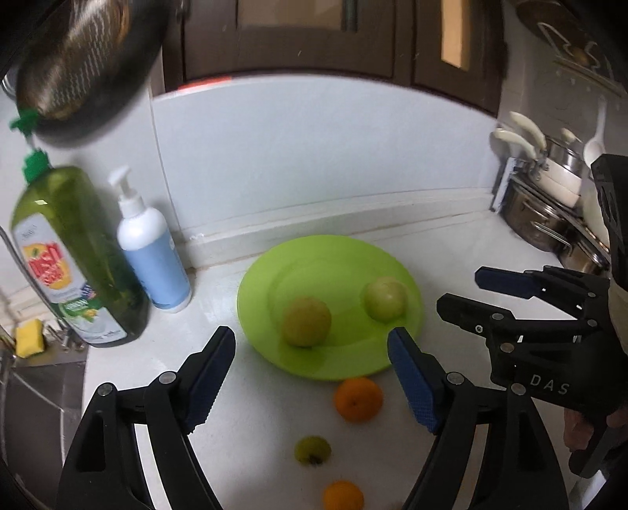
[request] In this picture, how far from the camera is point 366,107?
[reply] 0.276 meters
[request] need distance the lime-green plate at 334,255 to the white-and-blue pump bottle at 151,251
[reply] 0.237 meters
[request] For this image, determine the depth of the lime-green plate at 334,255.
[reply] 0.342 meters
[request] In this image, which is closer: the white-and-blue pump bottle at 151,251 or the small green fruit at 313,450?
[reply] The small green fruit
